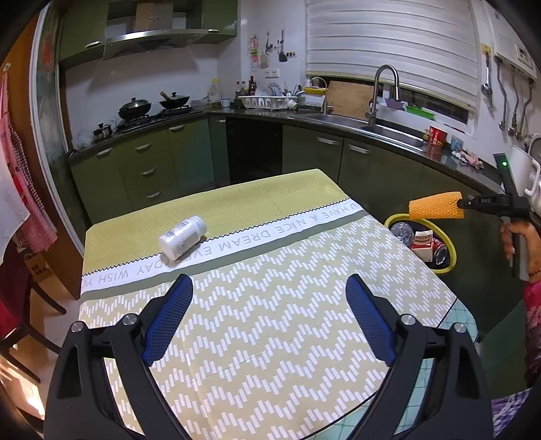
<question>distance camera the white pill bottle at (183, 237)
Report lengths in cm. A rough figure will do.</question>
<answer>Approximately 32 cm.</answer>
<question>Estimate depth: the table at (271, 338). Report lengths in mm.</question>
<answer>Close to 226 mm.</answer>
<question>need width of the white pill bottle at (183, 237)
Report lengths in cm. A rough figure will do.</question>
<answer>Something like 5 cm.</answer>
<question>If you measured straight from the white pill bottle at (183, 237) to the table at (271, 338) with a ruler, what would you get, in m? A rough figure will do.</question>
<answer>Somewhere around 0.21 m.</answer>
